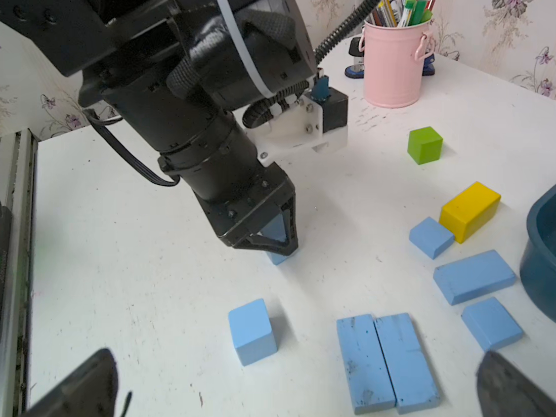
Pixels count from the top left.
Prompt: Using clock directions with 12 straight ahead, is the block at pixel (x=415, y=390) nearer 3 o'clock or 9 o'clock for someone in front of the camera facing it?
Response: 9 o'clock

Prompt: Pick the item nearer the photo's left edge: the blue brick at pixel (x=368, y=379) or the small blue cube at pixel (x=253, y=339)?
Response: The small blue cube

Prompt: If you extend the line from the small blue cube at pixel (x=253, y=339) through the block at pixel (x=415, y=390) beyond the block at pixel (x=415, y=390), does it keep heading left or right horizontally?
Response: Right

